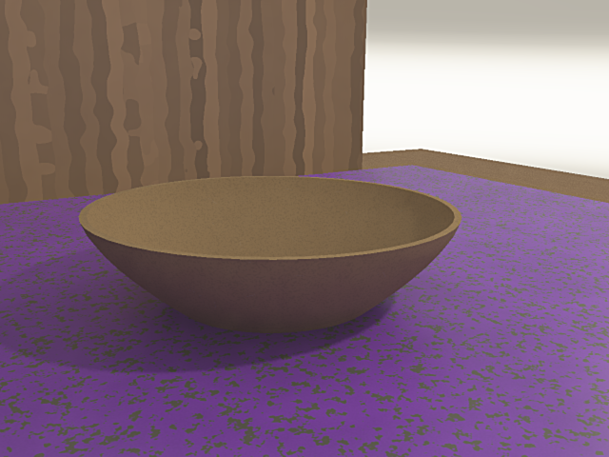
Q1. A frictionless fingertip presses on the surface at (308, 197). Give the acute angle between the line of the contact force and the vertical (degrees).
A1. approximately 55 degrees

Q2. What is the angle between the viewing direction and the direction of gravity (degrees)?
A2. approximately 76 degrees

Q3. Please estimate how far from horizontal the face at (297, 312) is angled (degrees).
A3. approximately 44 degrees

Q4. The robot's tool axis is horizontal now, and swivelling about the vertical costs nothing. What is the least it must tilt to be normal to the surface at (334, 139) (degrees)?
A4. approximately 0 degrees

